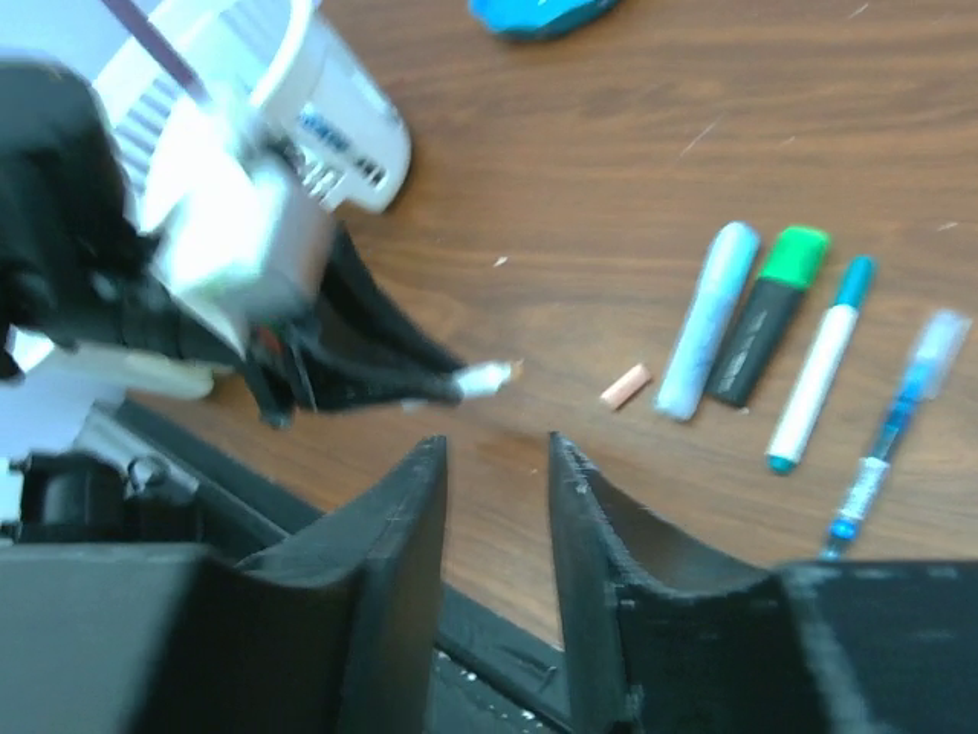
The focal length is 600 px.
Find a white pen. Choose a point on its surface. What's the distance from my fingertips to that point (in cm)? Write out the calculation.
Where the fingertips would meet: pixel (495, 449), depth ≈ 14.9 cm
White pen: pixel (836, 328), depth ≈ 31.2 cm
Ahead = object depth - fingertip depth = 31.2 - 14.9 = 16.3 cm
Right of the fingertips ≈ 17.7 cm
Down from the fingertips ≈ -4.3 cm
Straight-line distance = √(ahead² + right² + down²) = √(16.3² + 17.7² + (-4.3)²) = 24.4 cm
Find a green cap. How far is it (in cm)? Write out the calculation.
Location: (792, 263)
Edge pixels: (784, 282), (809, 228)
Size in the image = √((809 - 784)² + (282 - 228)²) = 60 px
Actual size ≈ 3.3 cm
Distance from the camera = focal length × actual size / size in the image = 600 × 3.3 / 60 = 33.0 cm
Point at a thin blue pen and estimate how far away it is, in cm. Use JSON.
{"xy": [942, 337], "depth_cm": 29.0}
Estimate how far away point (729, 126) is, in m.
0.395
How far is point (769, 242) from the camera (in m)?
0.354
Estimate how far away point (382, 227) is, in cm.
54.7
